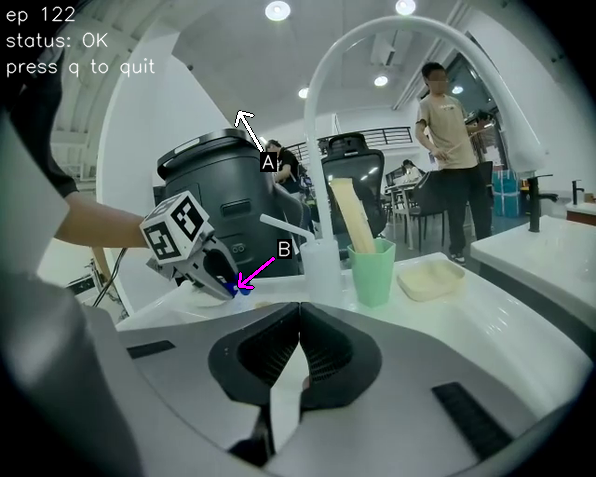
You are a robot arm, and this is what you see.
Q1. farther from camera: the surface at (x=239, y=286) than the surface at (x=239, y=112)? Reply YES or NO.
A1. NO

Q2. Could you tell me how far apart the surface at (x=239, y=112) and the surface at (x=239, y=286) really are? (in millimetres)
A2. About 6569 millimetres apart.

